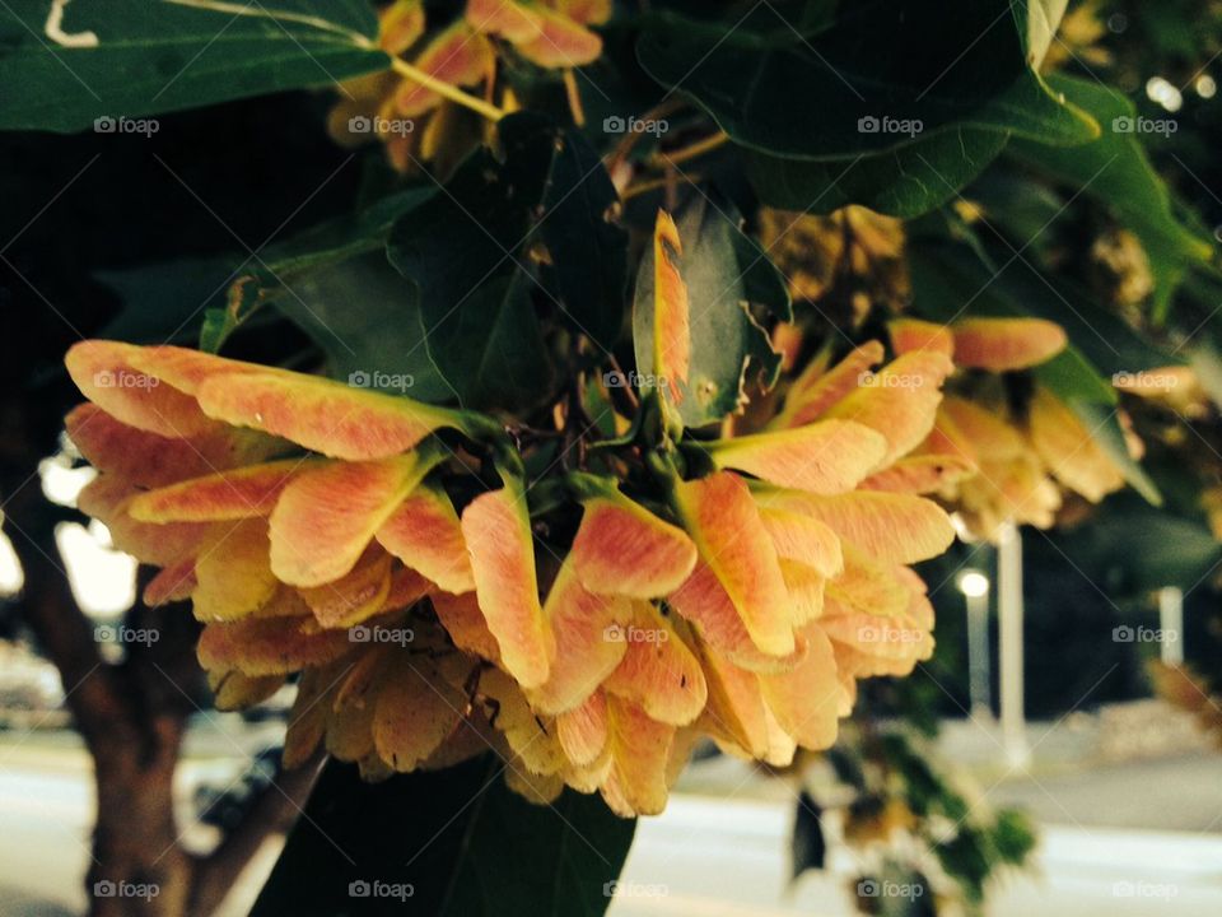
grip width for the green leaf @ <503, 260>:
36 mm
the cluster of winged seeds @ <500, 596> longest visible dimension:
117 mm
